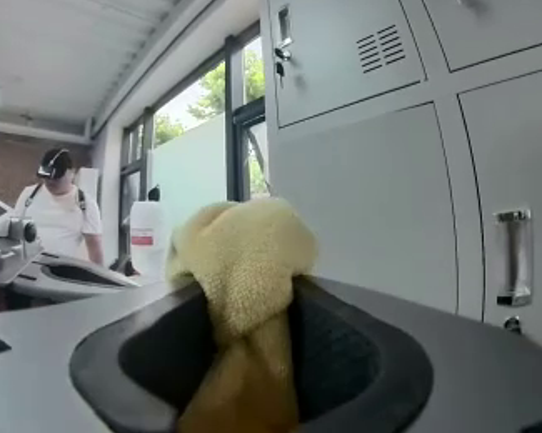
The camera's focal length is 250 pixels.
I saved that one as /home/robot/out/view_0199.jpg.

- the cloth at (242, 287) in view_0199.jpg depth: 93 mm
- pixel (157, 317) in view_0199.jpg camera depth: 71 mm
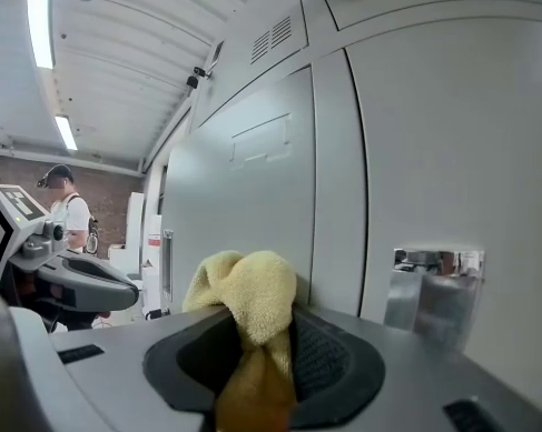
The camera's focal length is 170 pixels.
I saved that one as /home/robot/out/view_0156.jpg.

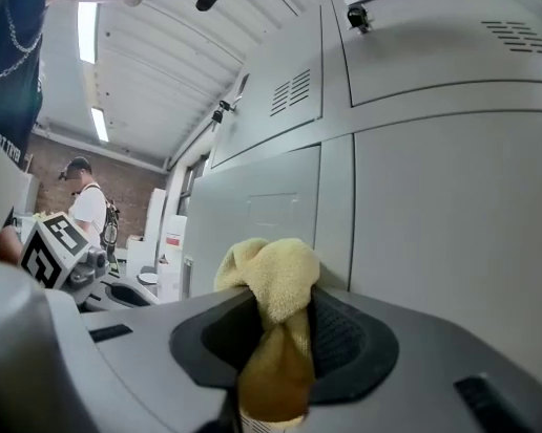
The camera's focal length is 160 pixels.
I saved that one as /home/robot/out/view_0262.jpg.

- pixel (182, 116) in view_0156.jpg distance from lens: 1909 mm
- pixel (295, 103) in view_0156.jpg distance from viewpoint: 118 mm
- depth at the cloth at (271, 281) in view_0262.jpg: 93 mm
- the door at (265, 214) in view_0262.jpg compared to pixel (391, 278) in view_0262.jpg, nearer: pixel (391, 278) in view_0262.jpg
